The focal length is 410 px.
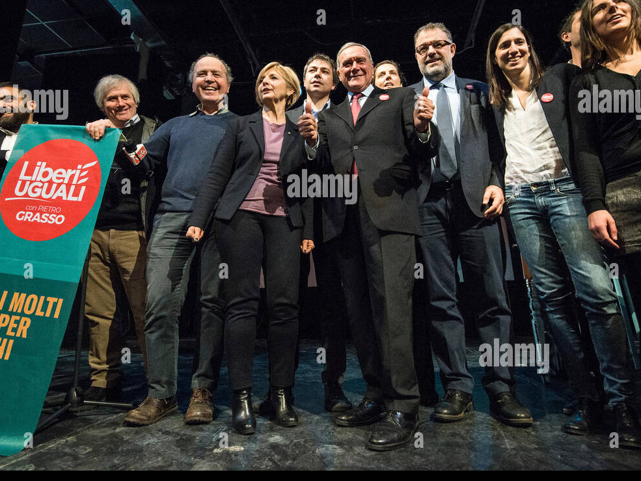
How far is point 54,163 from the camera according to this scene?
215 centimetres

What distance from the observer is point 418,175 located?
1995 millimetres

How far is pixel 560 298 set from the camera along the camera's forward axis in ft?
5.95

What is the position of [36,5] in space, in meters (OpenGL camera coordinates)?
(-4.05, 3.34, -5.73)

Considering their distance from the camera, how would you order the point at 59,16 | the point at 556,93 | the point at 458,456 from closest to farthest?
the point at 458,456, the point at 556,93, the point at 59,16

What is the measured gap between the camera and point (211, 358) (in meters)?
2.11

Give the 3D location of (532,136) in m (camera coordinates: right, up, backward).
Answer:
(0.99, 0.49, -1.91)

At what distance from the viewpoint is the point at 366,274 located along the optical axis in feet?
6.19

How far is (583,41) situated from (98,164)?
237cm

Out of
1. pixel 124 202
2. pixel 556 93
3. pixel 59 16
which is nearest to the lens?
pixel 556 93

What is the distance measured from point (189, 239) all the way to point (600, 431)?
2.04m

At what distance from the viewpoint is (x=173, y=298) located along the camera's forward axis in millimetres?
2147

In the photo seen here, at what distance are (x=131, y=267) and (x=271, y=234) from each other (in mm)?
999

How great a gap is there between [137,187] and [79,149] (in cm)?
42

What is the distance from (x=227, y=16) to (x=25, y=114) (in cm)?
346

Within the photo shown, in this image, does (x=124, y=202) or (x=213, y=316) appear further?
(x=124, y=202)

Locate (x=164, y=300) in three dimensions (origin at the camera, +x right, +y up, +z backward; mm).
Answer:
(-792, -300, -2126)

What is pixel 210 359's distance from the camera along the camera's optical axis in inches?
83.2

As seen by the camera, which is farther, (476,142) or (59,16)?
(59,16)

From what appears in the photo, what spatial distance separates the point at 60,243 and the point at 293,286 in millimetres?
1138

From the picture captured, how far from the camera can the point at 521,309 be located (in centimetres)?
557

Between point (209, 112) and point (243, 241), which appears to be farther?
point (209, 112)

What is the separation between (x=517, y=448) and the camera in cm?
159
